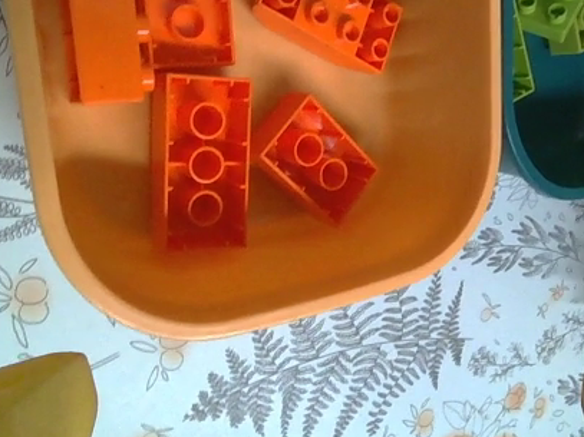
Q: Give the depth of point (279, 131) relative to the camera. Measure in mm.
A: 211 mm
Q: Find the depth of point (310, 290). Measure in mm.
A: 191 mm
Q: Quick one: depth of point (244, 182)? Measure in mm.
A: 209 mm
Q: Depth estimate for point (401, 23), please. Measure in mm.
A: 239 mm
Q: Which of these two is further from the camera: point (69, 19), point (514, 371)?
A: Point (514, 371)
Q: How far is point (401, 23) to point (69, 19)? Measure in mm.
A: 138 mm
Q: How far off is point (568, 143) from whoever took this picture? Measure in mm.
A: 316 mm
